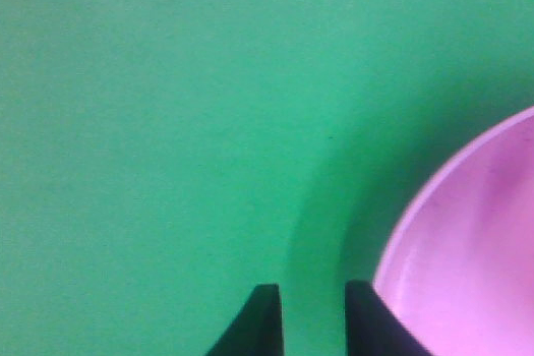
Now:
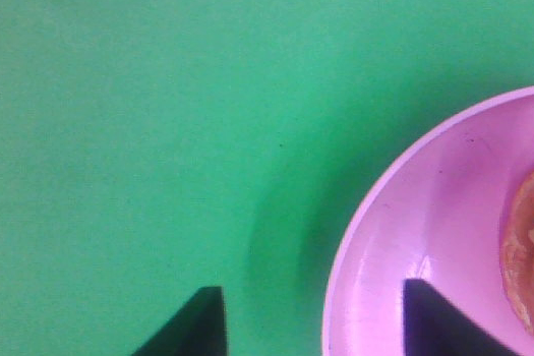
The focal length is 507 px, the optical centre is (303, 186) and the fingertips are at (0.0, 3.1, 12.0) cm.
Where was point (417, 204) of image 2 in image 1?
[466, 204]
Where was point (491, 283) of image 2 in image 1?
out of view
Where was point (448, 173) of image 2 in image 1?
[499, 172]
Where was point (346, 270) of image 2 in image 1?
[393, 268]
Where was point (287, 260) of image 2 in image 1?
[328, 256]
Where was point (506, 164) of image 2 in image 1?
out of view
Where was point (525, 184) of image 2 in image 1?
out of view
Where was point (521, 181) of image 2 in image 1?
out of view
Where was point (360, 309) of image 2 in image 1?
[403, 307]
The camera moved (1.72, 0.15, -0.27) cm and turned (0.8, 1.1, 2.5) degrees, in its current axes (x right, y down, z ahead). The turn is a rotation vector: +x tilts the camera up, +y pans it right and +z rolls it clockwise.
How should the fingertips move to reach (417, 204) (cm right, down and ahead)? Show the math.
Same point in image 1: (466, 204)
Lens distortion: small
Corrected for the turn = (466, 204) rotated by (-0.8, -1.1, -2.5) degrees = (456, 204)
Parallax in x = 456 - 417 = 39 px
Pixels from centre = 456 - 303 = 153 px
Depth = (focal length * move right - pixels from centre * move ahead) / parallax = (507 * 1.72 - 153 * (-0.27)) / 39 = (872.04 - (-41.31)) / 39 = 913.35 / 39 = 23.4 cm
Right of the camera = (x - centre x) * depth / focal length = (417 - 303) * 23.4 / 507 = 5.3 cm
Down from the camera = (y - centre y) * depth / focal length = (204 - 186) * 23.4 / 507 = 0.8 cm
From the fingertips = (right, down, depth) - fingertips = (5.3, 0.8, 23.4) - (0.0, 3.1, 12.0) = (5.3, -2.3, 11.4) cm
Would closing now pinch that exact spot? no
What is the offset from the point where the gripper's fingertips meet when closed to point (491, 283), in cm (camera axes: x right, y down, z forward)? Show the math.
Same point in image 1: out of view, so can't triangulate
Depth by eye ≈ 23.5 cm
Right of the camera = (x - centre x) * depth / focal length = (491 - 303) * 23.5 / 507 = 8.7 cm
Down from the camera = (y - centre y) * depth / focal length = (283 - 186) * 23.5 / 507 = 4.5 cm
From the fingertips = (right, down, depth) - fingertips = (8.7, 4.5, 23.5) - (0.0, 3.1, 12.0) = (8.7, 1.4, 11.5) cm
Would closing now pinch that exact spot? no
